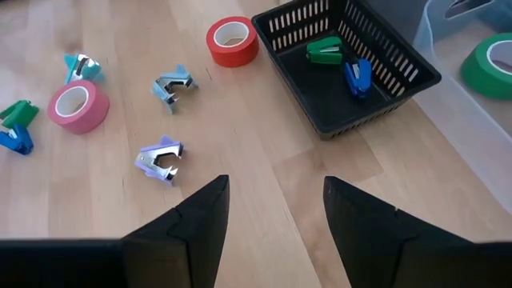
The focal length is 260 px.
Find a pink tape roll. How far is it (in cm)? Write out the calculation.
Location: (78, 104)
Endpoints: (58, 90), (98, 124)
Apparent span = sqrt((98 - 58)^2 + (124 - 90)^2) = 52 px
True span ≈ 6.5 cm
Distance = focal length * true span / apparent span = 260 * 6.5 / 52 = 32.5 cm
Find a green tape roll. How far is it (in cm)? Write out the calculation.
Location: (486, 69)
Endpoints: (486, 39), (486, 96)
Apparent span = 96 - 39 = 57 px
True span ≈ 5.5 cm
Distance = focal length * true span / apparent span = 260 * 5.5 / 57 = 25.1 cm
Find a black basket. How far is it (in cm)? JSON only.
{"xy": [302, 21], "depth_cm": 29.4}
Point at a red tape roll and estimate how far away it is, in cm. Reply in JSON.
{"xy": [234, 29], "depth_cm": 32.6}
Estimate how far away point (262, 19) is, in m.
0.274
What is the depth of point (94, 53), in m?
0.372
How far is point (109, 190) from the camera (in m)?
0.273
